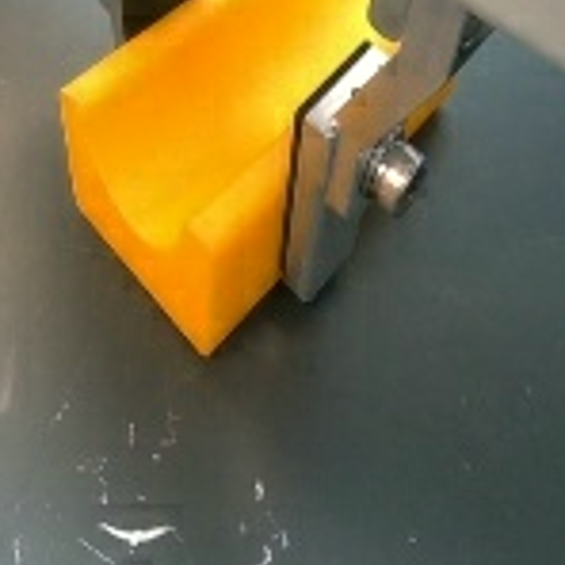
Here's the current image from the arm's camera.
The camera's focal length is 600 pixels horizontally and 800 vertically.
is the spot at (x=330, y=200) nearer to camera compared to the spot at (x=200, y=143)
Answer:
Yes.
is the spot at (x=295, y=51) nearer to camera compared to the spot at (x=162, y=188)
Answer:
No.
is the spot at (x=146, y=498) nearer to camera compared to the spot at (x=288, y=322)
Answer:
Yes.
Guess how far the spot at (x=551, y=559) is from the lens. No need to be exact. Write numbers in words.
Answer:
Thirteen centimetres.
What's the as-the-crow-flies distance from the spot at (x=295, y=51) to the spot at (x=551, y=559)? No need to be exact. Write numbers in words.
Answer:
Eleven centimetres.
